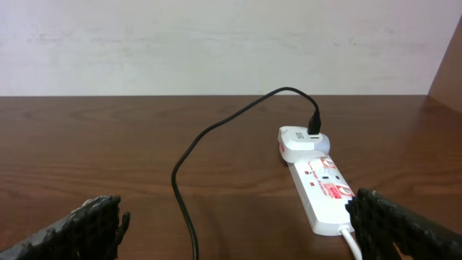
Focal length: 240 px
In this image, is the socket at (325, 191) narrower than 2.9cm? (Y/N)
N

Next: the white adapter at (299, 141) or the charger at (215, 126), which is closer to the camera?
The white adapter

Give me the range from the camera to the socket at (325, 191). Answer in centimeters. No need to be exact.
30cm

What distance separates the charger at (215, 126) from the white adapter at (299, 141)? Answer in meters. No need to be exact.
0.19m

